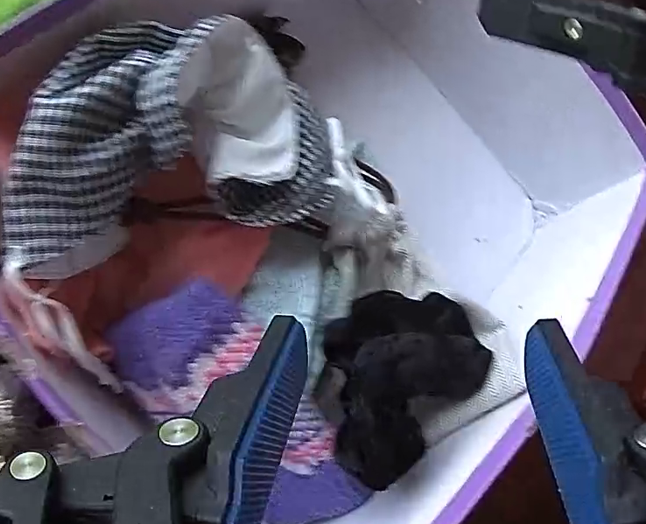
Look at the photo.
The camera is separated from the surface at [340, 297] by twenty-five centimetres.
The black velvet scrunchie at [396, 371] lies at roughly twenty-one centimetres from the camera.
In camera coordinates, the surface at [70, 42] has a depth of nineteen centimetres.
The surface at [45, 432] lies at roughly fifteen centimetres from the camera.
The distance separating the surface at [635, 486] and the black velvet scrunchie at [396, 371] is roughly fourteen centimetres.
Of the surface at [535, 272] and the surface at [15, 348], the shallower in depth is the surface at [15, 348].
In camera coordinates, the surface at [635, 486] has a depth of seven centimetres.
